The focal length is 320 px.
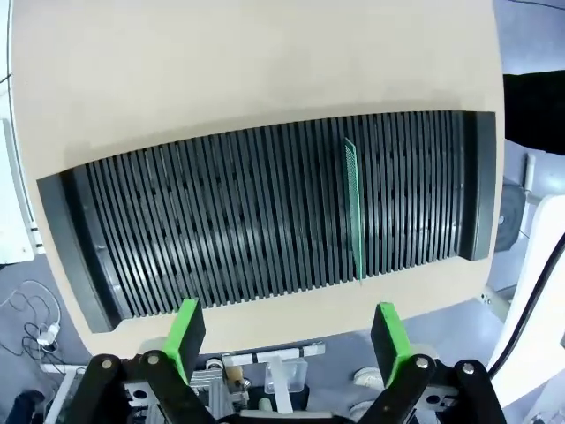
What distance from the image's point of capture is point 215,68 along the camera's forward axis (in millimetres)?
275

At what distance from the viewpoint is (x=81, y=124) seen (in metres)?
0.269

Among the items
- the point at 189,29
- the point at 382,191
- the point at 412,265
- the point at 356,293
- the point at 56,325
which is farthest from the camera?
the point at 56,325

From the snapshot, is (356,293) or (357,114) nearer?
(357,114)

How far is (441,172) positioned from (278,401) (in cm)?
120.0

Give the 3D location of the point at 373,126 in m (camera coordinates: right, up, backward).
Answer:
(0.090, 0.093, -0.293)

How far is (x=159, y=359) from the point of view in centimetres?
9.1

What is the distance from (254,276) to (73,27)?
0.334 meters

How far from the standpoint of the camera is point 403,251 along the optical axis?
1.124 feet

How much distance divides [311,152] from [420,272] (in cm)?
22.2

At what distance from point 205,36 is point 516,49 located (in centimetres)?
171.6

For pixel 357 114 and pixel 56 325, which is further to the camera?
pixel 56 325

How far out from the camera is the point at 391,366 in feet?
0.328

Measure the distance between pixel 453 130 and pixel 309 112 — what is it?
0.163 meters

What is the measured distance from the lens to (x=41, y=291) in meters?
1.216

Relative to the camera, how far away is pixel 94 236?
28.3 centimetres

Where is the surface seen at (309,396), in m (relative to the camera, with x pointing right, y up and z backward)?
(0.163, -1.055, -1.697)

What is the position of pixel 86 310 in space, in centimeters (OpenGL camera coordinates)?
(-20.9, -9.6, -28.4)

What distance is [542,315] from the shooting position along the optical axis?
1.642 feet

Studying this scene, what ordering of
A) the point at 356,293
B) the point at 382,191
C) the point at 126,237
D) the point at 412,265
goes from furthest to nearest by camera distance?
the point at 356,293 > the point at 412,265 > the point at 382,191 > the point at 126,237

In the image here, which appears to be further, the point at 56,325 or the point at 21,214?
the point at 56,325

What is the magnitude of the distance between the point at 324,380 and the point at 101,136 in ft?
5.822

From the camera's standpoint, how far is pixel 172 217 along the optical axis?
29.3 cm
